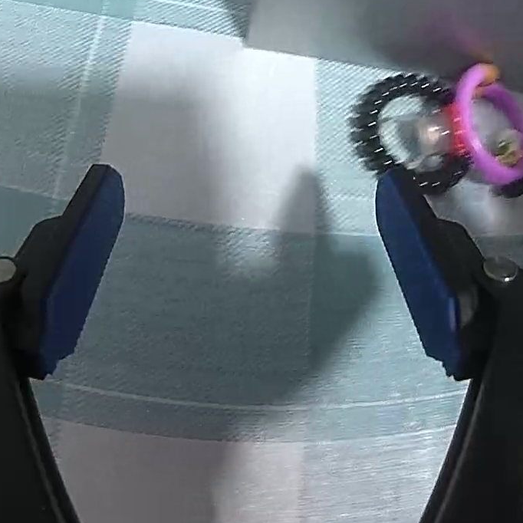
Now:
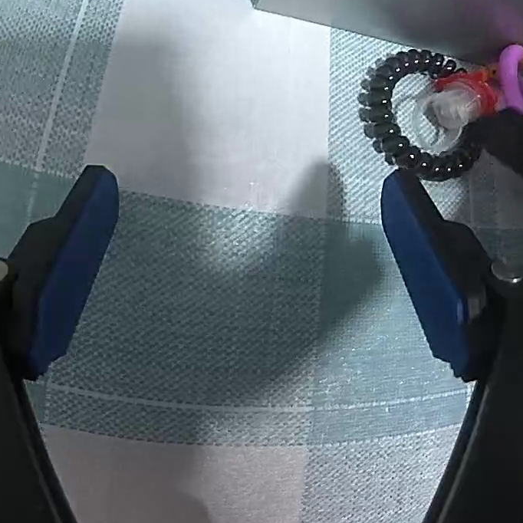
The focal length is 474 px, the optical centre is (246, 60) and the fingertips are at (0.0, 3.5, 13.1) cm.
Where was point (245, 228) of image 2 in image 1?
[240, 243]
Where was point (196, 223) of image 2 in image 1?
[195, 240]
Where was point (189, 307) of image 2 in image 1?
[190, 315]
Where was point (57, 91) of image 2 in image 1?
[70, 129]
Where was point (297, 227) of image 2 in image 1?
[289, 242]
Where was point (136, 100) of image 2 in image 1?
[138, 133]
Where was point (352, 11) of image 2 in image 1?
[336, 43]
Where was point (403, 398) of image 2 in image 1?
[398, 399]
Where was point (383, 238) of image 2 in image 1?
[372, 249]
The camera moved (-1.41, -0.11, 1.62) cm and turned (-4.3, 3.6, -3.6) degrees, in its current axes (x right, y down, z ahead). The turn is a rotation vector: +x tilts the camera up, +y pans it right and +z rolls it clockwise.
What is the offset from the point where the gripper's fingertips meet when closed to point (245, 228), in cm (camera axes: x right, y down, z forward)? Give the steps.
Match in image 1: (240, 243)
Lens distortion: small
With the camera's turn undone = (240, 243) rotated by (4.3, -3.6, 3.6) degrees = (201, 202)
Parallax in x = 201 - 245 = -44 px
Pixels from centre = 201 - 246 = -45 px
Depth = (focal length * move right - pixels from centre * move ahead) / parallax = (474 * (-1.41) - (-45) * 1.62) / (-44) = (-668.34 - (-72.9)) / (-44) = -595.44 / (-44) = 13.5 cm
Right of the camera ~ 0.0 cm
Down from the camera ~ 5.0 cm
Offset = (right, down, depth) - fingertips = (0.0, 5.0, 13.5) - (0.0, 3.5, 13.1) = (0.0, 1.5, 0.4) cm
Between the fingers? maybe
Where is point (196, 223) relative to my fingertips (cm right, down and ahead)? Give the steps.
Match in image 1: (195, 240)
Lens distortion: small
With the camera's turn undone = (195, 240) rotated by (4.3, -3.6, 3.6) degrees = (156, 197)
Parallax in x = 156 - 196 = -40 px
Pixels from centre = 156 - 246 = -90 px
Depth = (focal length * move right - pixels from centre * move ahead) / parallax = (474 * (-1.41) - (-90) * 1.62) / (-40) = (-668.34 - (-145.8)) / (-40) = -522.54 / (-40) = 13.1 cm
Right of the camera ~ -1.5 cm
Down from the camera ~ 4.7 cm
Offset = (right, down, depth) - fingertips = (-1.5, 4.7, 13.1) - (0.0, 3.5, 13.1) = (-1.5, 1.2, 0.0) cm
Between the fingers? maybe
